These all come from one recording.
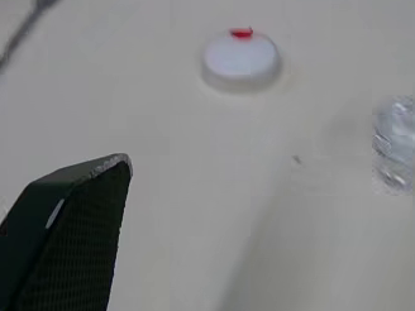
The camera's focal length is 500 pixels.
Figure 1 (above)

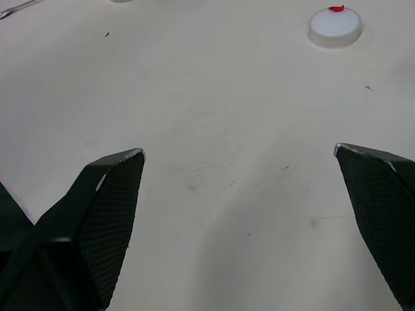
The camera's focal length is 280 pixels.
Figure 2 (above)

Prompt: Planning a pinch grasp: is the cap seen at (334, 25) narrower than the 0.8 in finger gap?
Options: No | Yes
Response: No

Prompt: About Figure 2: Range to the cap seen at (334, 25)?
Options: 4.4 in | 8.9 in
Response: 8.9 in

